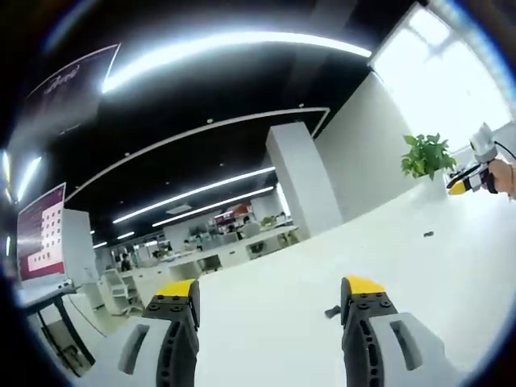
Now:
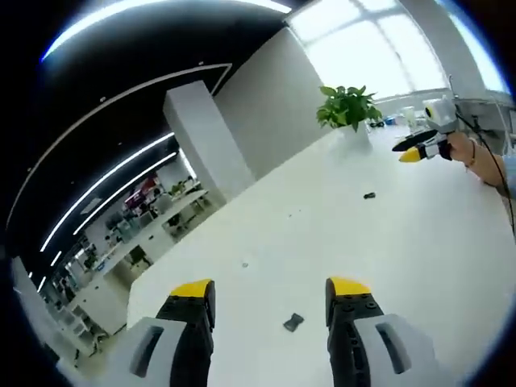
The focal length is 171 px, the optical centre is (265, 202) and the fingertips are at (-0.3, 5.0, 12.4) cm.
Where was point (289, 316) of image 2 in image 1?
[331, 307]
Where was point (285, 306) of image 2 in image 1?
[332, 301]
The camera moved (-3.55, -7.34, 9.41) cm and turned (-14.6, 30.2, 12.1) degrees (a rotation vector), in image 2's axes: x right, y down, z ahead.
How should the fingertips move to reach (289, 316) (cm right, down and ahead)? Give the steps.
Match in image 1: (331, 307)
Lens distortion: large, but it has little effect on this depth
With the camera's turn undone = (331, 307) rotated by (14.6, -30.2, -12.1) degrees = (249, 244)
Parallax in y = 244 - 316 = -72 px
Pixels from centre = 244 - 202 = 42 px
Depth = (focal length * move down - pixels from centre * move ahead) / parallax = (171 * (-7.34) - 42 * 9.41) / (-72) = (-1255.14 - 395.22) / (-72) = -1650.36 / (-72) = 22.9 cm
Right of the camera ~ 3.8 cm
Down from the camera ~ 18.3 cm
Offset = (right, down, depth) - fingertips = (3.8, 18.3, 22.9) - (-0.3, 5.0, 12.4) = (4.1, 13.3, 10.5) cm
Between the fingers? no
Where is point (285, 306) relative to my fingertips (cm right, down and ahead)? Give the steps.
Match in image 1: (332, 301)
Lens distortion: large, but it has little effect on this depth
With the camera's turn undone = (332, 301) rotated by (14.6, -30.2, -12.1) degrees = (249, 240)
Parallax in y = 240 - 306 = -66 px
Pixels from centre = 240 - 202 = 38 px
Depth = (focal length * move down - pixels from centre * move ahead) / parallax = (171 * (-7.34) - 38 * 9.41) / (-66) = (-1255.14 - 357.58) / (-66) = -1612.72 / (-66) = 24.4 cm
Right of the camera ~ 3.4 cm
Down from the camera ~ 17.3 cm
Offset = (right, down, depth) - fingertips = (3.4, 17.3, 24.4) - (-0.3, 5.0, 12.4) = (3.7, 12.3, 12.0) cm
Between the fingers? no
